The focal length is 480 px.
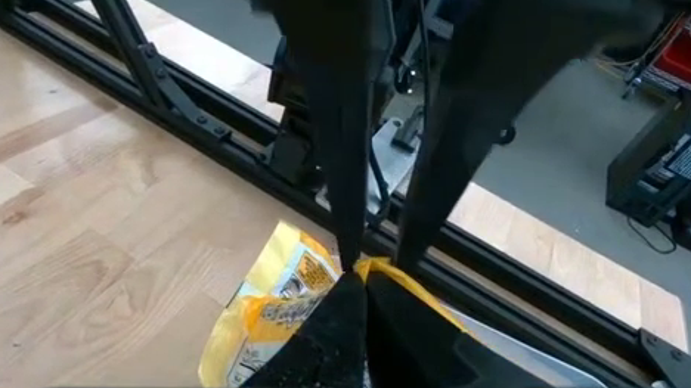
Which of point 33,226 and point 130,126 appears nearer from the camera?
point 33,226

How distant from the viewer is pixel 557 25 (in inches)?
3.74

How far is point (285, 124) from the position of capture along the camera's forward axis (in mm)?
385

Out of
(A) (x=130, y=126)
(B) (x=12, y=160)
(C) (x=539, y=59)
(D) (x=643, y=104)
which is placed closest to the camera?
(C) (x=539, y=59)

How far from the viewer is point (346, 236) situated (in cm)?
12.7

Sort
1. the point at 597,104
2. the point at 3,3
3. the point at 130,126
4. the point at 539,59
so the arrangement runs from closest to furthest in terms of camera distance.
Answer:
the point at 539,59 < the point at 130,126 < the point at 3,3 < the point at 597,104

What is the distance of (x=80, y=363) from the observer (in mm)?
259

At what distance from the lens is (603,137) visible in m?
3.038

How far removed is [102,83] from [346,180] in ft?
1.348

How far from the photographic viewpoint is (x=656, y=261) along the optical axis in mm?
2185

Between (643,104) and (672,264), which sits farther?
(643,104)

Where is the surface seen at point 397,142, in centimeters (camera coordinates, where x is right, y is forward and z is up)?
(5.3, 50.4, 5.3)

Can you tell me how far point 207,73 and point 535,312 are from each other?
16.23 inches

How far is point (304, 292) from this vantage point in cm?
21.5

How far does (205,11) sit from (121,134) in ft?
7.711

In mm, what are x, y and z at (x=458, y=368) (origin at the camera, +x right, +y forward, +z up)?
(15, 63, -23)

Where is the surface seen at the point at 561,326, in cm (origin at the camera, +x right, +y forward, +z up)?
(18.5, 41.9, -11.5)

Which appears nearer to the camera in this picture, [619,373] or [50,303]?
[50,303]

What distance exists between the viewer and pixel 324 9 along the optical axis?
0.099 meters

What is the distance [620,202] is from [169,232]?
252.7cm

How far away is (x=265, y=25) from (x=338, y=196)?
268.6cm

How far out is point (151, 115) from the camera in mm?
432

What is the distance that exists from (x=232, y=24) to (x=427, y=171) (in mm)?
2609
